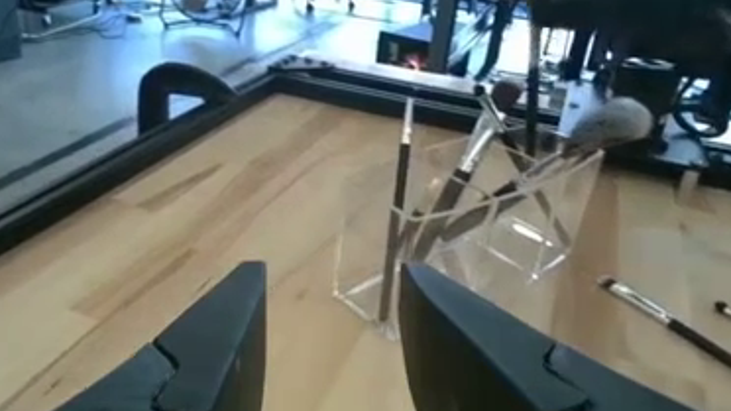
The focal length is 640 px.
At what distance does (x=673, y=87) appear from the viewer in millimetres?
595

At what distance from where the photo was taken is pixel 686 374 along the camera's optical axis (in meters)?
0.376

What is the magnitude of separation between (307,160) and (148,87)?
194 millimetres

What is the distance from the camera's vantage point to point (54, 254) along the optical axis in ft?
1.278

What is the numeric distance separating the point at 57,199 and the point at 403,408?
27.7 cm

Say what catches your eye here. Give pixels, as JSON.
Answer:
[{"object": "holder", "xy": [472, 219]}]

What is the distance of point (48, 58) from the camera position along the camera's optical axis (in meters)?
3.354

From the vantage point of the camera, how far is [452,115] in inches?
26.46

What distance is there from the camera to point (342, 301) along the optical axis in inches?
15.39

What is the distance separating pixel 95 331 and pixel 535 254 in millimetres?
292

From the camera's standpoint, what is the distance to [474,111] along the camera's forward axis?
0.687 m

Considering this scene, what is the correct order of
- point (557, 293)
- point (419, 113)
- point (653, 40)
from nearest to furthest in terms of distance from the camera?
1. point (653, 40)
2. point (557, 293)
3. point (419, 113)

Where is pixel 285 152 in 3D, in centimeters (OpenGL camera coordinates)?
(-7.4, 4.8, -57.6)

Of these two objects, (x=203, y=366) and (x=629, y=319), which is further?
(x=629, y=319)

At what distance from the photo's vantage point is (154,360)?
0.224 ft

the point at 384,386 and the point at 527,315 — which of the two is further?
the point at 527,315

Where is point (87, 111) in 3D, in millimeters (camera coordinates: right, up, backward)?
(-1277, 433, -2771)

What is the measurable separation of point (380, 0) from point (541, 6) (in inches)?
165.12
